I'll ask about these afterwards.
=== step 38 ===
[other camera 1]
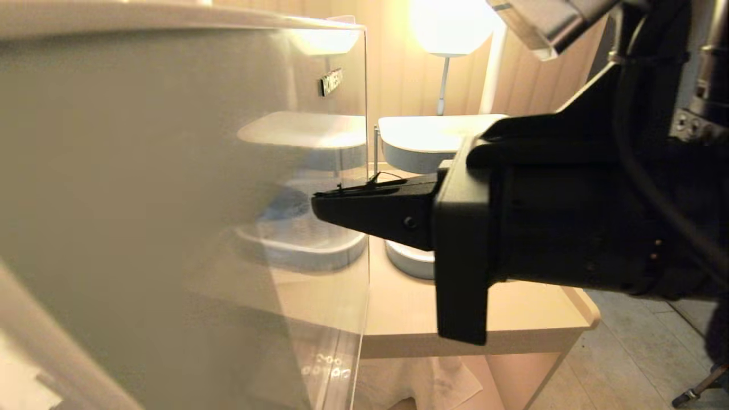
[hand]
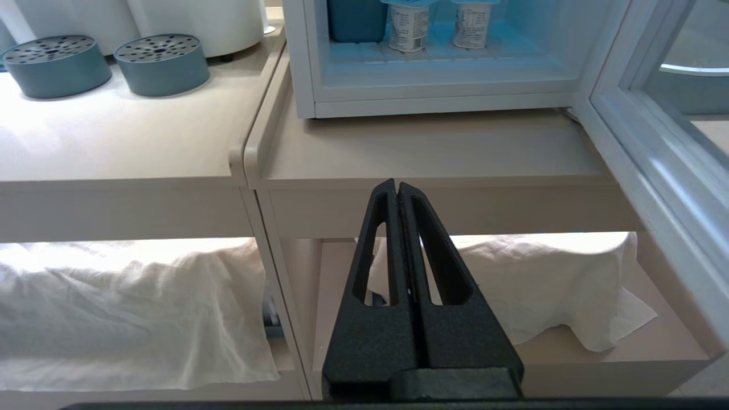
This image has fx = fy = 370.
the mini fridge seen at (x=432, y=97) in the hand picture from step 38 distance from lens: 0.460m.
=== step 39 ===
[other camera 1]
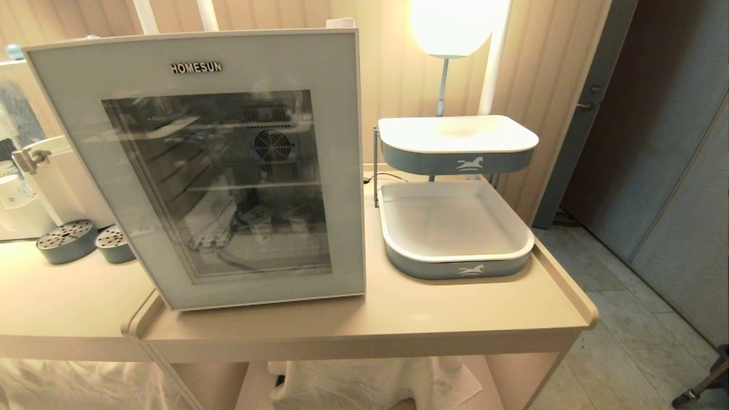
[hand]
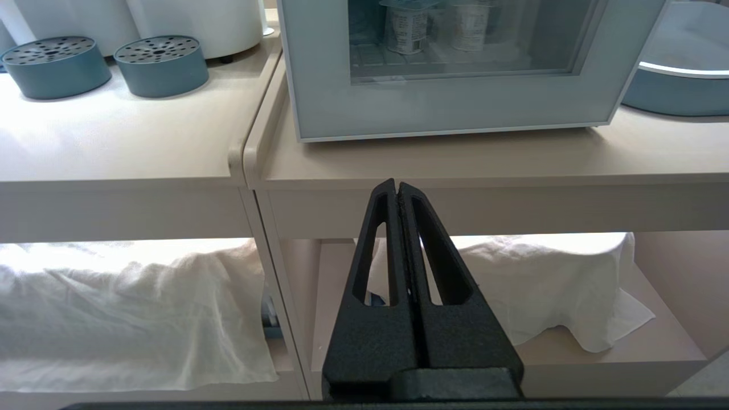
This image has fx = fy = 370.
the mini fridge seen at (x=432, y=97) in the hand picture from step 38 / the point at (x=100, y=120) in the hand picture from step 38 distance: 0.433m.
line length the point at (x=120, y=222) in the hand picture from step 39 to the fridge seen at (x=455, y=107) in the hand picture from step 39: 0.411m.
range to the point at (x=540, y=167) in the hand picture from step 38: 0.417m.
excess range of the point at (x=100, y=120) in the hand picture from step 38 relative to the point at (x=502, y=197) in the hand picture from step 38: 0.066m.
